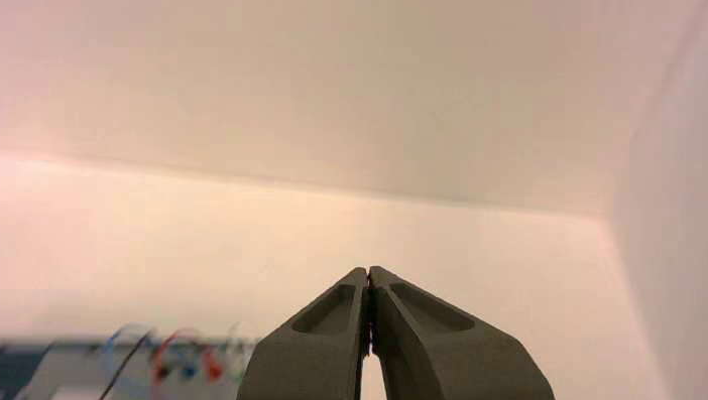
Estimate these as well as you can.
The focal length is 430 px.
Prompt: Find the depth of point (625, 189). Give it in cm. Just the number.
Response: 57.1

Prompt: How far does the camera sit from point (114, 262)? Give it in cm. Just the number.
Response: 57.0

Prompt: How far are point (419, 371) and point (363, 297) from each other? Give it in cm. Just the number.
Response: 3.5

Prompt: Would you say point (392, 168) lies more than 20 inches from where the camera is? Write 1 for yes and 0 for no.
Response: 1

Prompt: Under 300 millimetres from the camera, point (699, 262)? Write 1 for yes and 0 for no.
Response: 0

